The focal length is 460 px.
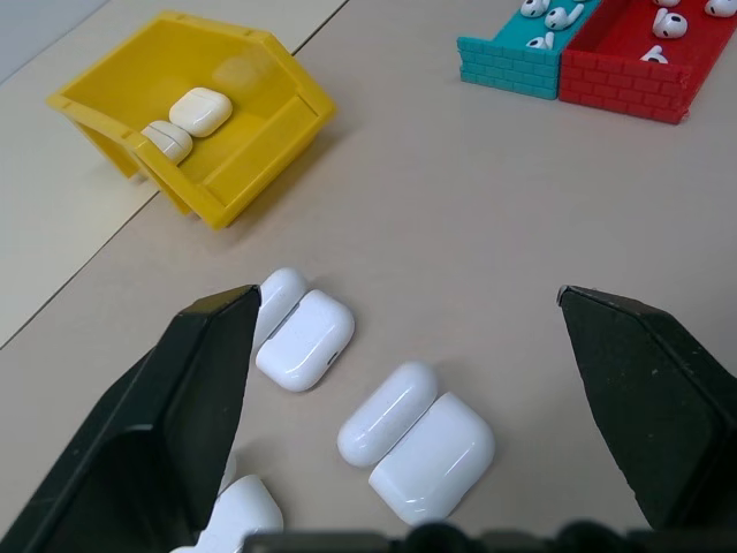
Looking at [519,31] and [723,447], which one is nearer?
[723,447]

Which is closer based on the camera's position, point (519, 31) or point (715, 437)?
point (715, 437)

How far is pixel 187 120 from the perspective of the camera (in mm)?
348

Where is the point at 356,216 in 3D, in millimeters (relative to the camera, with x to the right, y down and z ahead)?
(-7, -38, 275)

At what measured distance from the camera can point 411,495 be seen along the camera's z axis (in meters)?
0.168

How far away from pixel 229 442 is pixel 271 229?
21.7cm

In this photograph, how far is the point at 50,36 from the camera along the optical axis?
1.843ft

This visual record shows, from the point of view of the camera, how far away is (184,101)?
1.174 feet

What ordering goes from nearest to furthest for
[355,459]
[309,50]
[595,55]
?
[355,459] < [595,55] < [309,50]

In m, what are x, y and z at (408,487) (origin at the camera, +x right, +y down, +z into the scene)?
(0.015, 0.078, 0.169)

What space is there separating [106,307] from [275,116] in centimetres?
16.4

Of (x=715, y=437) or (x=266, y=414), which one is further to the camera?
(x=266, y=414)

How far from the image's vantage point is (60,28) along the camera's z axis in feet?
1.863

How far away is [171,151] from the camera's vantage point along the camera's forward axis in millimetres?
335

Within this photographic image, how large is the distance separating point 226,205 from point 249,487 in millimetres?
157

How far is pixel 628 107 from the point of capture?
255mm

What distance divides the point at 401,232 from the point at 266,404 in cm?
11.7

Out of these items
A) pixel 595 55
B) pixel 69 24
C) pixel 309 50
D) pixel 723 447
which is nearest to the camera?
pixel 723 447

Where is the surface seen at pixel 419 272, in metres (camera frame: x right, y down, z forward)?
(0.027, -0.003, 0.240)

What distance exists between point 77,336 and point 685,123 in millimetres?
379

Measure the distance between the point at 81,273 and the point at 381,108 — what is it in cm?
24.2

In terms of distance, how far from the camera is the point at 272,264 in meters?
0.272

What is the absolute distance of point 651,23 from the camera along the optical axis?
29.6 cm
